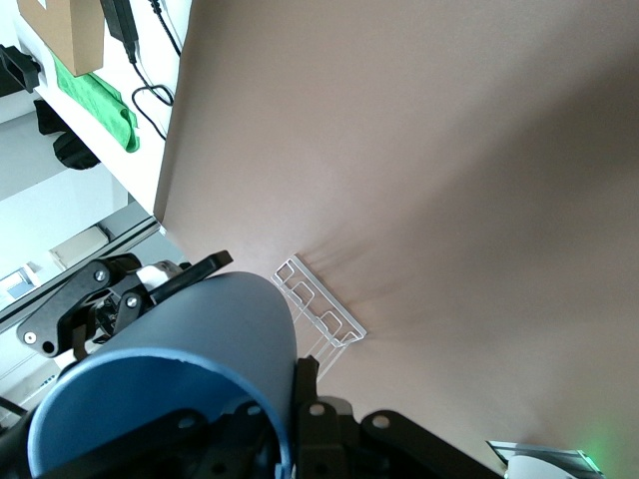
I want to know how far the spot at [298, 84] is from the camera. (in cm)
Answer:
Estimated at 54.0 cm.
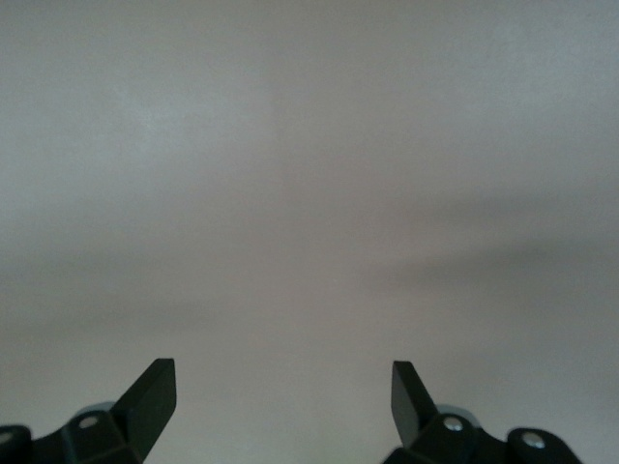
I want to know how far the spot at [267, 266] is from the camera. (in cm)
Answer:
Estimated at 52.8 cm.
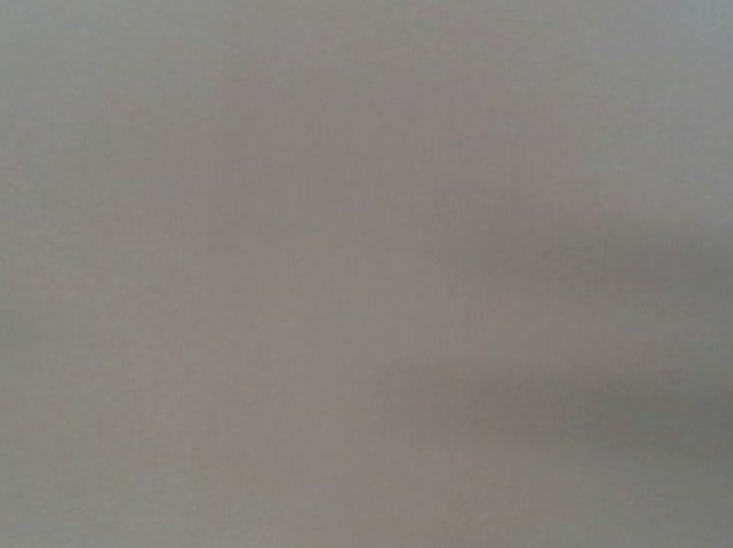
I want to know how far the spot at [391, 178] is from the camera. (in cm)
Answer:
Estimated at 52.1 cm.
